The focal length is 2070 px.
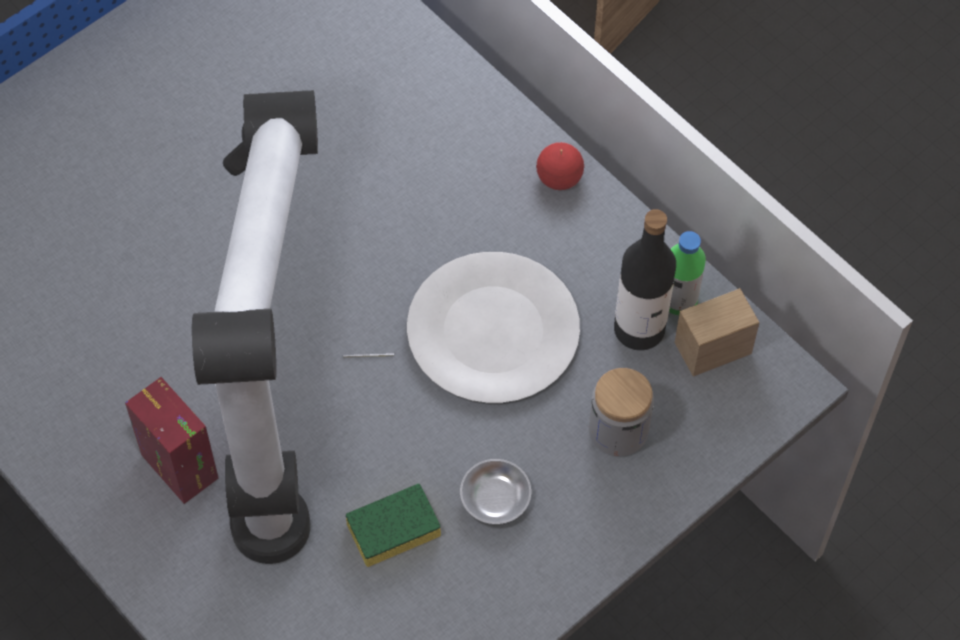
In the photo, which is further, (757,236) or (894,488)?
(894,488)

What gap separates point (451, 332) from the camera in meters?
3.034

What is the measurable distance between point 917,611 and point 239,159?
1544 millimetres

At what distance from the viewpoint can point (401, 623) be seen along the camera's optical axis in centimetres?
281.7

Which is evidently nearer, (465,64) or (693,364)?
(693,364)

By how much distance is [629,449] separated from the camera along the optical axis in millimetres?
2921

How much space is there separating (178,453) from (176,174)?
1.860ft

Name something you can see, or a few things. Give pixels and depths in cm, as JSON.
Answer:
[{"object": "bowl", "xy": [495, 491], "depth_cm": 290.9}, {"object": "bottle", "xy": [645, 287], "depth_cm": 286.7}]

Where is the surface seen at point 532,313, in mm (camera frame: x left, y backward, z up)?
(-77, -3050, 10)

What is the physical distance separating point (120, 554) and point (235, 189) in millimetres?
613

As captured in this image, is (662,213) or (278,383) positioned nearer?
(662,213)

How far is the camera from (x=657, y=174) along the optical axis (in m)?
3.232

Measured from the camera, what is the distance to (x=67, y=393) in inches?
117.54

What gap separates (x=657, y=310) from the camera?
9.610 feet

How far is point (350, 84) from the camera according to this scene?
325.5 cm

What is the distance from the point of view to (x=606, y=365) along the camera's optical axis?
301.3 cm

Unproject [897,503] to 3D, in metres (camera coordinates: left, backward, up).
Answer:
(-0.750, -3.723, -0.330)

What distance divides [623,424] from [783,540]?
36.78 inches
